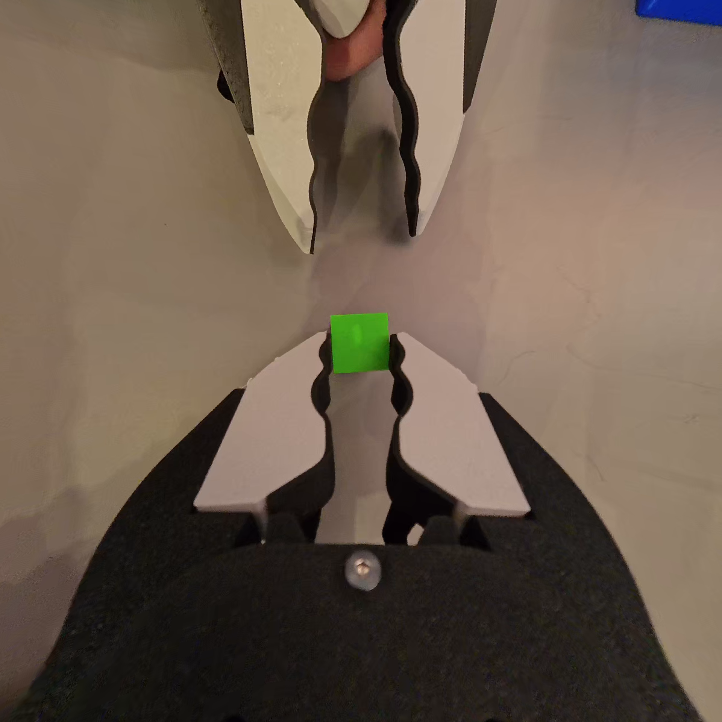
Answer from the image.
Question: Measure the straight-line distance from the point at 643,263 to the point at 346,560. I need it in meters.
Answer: approx. 0.241 meters

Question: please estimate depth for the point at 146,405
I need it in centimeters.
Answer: approx. 17.9 centimeters

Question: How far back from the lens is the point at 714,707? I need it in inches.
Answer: approx. 7.4 inches

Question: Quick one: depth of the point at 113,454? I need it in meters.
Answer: approx. 0.179 meters

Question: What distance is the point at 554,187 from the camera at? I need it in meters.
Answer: approx. 0.185 meters

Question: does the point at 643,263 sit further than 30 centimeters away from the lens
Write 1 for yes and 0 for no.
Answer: 0

